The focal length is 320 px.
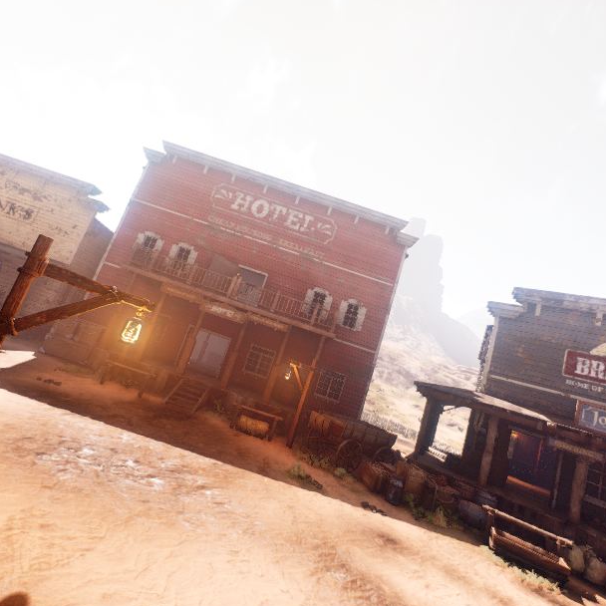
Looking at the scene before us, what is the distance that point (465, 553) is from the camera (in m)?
7.37

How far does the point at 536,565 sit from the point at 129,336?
1022cm

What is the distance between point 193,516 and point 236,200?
1670 cm

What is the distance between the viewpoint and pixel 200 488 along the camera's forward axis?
6.27m

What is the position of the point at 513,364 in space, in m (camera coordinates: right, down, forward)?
(8.59, 2.51, 13.01)

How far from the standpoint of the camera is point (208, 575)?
13.1 ft

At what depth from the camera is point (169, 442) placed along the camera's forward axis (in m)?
8.28

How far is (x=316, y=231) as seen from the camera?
61.5 feet

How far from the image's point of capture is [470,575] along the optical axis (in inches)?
252

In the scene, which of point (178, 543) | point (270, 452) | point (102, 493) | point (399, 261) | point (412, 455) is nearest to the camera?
point (178, 543)

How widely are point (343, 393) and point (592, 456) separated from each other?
9.92 metres

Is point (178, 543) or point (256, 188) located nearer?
point (178, 543)

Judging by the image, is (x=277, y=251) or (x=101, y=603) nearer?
(x=101, y=603)

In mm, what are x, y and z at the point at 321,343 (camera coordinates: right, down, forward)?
(848, 1881, 14754)

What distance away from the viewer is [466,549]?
7.70 meters

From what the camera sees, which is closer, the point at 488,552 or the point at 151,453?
the point at 151,453

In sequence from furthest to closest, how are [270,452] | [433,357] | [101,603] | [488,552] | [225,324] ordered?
[433,357] > [225,324] > [270,452] > [488,552] > [101,603]

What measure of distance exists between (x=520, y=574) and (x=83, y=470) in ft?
30.5

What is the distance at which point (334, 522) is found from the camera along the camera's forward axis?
22.1ft

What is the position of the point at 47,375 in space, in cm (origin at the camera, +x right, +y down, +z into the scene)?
(-858, 243, 1060)

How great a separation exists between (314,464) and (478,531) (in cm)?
506

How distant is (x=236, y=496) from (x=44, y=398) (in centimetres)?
609

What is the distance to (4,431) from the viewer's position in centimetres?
596
